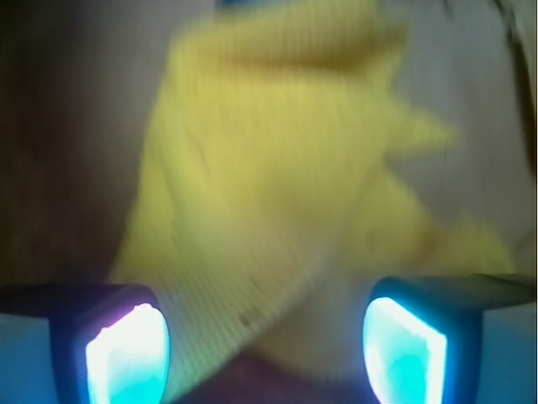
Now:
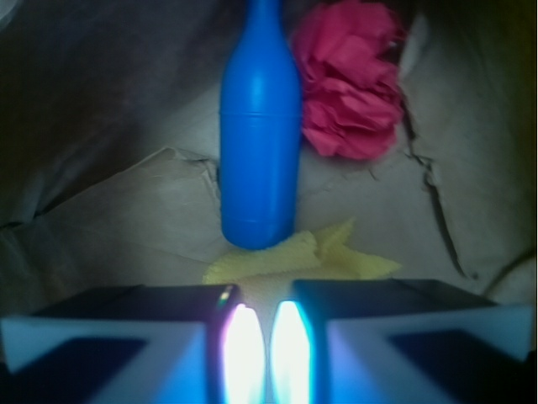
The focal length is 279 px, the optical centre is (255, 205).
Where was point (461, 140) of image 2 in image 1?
out of view
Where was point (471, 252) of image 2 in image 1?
out of view
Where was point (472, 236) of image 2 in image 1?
out of view
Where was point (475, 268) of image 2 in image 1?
out of view
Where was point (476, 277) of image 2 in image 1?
out of view
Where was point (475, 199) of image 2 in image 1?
out of view
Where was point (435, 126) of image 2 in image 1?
out of view
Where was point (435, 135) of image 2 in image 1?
out of view
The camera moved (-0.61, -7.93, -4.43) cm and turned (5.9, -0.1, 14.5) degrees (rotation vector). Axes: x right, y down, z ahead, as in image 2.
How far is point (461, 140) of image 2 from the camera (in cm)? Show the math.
Same point in image 1: out of view, so can't triangulate
Estimated depth ≈ 14.7 cm
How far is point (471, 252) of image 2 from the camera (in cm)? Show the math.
Same point in image 1: out of view, so can't triangulate
Estimated depth ≈ 15.9 cm
